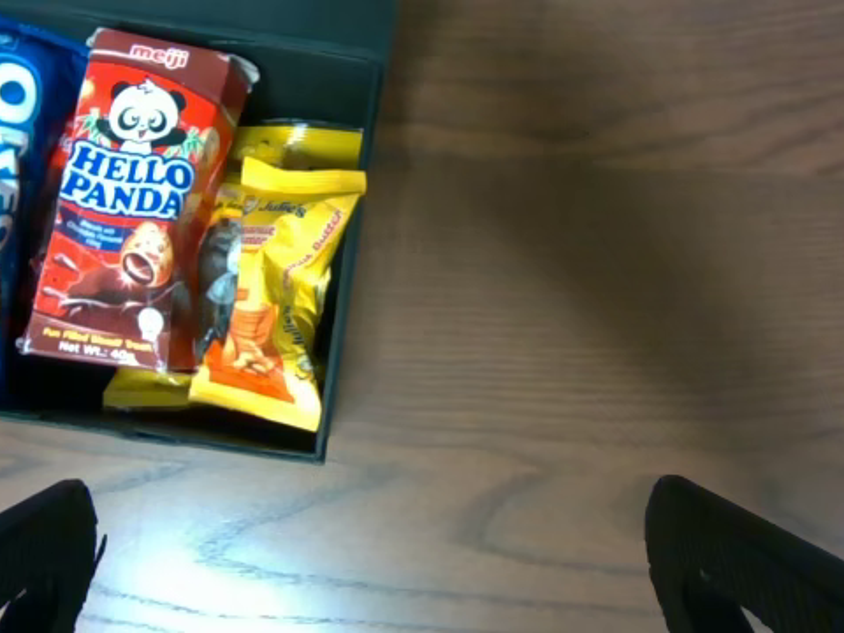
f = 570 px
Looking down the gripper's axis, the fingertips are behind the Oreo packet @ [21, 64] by 206 millimetres.
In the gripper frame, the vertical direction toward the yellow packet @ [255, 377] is down.
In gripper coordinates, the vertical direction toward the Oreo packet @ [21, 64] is up.
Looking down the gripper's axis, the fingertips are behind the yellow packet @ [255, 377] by 140 millimetres.
